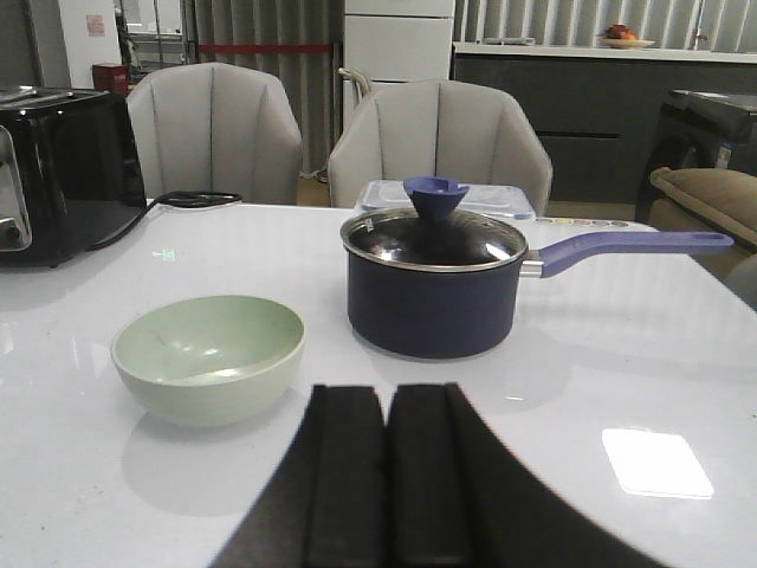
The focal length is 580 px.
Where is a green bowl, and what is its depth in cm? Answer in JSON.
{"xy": [208, 356], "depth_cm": 48.8}
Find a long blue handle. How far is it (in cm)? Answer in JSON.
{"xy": [639, 245], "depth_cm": 51.6}
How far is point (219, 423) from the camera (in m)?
0.390
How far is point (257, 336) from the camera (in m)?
0.489
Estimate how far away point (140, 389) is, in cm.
37.7
